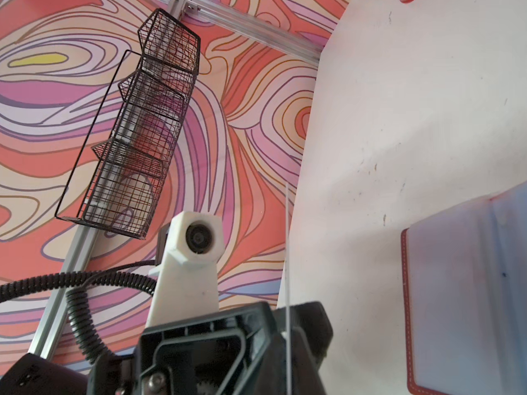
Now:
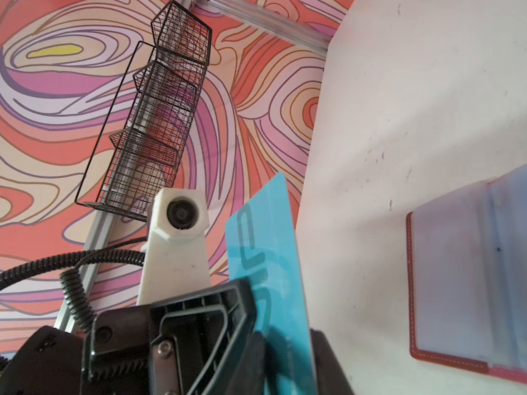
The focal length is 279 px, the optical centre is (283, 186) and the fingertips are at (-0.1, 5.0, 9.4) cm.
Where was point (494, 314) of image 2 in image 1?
[502, 351]
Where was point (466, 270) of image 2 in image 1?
[468, 297]
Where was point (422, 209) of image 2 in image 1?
[418, 226]
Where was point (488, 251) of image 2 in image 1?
[492, 276]
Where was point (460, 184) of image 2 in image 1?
[459, 199]
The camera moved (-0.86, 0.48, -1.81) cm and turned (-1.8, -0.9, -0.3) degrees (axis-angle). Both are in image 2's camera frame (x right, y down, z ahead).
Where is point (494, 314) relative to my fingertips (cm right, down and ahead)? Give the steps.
Match in image 1: (502, 351)
Lens distortion: small
Corrected for the turn = (502, 351) rotated by (1.8, 0.9, 0.3) degrees = (504, 342)
Disparity in y = 342 - 314 = 28 px
Pixels from centre = 342 - 186 = 156 px
Depth = (focal length * move down - pixels from centre * move ahead) / disparity = (279 * 0.48 - 156 * (-1.81)) / 28 = (133.92 - (-282.36)) / 28 = 416.28 / 28 = 14.9 cm
Right of the camera ≈ 11.4 cm
Down from the camera ≈ 6.5 cm
From the fingertips = (right, down, depth) - fingertips = (11.4, 6.5, 14.9) - (-0.1, 5.0, 9.4) = (11.5, 1.5, 5.5) cm
Between the fingers? no
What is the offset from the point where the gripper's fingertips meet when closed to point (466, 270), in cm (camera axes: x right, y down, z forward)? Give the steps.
Match in image 1: (468, 297)
Lens distortion: small
Corrected for the turn = (468, 297) rotated by (1.8, 0.9, 0.3) degrees = (472, 289)
Disparity in y = 289 - 270 = 19 px
Pixels from centre = 289 - 186 = 103 px
Depth = (focal length * move down - pixels from centre * move ahead) / disparity = (279 * 0.48 - 103 * (-1.81)) / 19 = (133.92 - (-186.43)) / 19 = 320.35 / 19 = 16.9 cm
Right of the camera ≈ 11.2 cm
Down from the camera ≈ 4.8 cm
From the fingertips = (right, down, depth) - fingertips = (11.2, 4.8, 16.9) - (-0.1, 5.0, 9.4) = (11.3, -0.2, 7.5) cm
Between the fingers? no
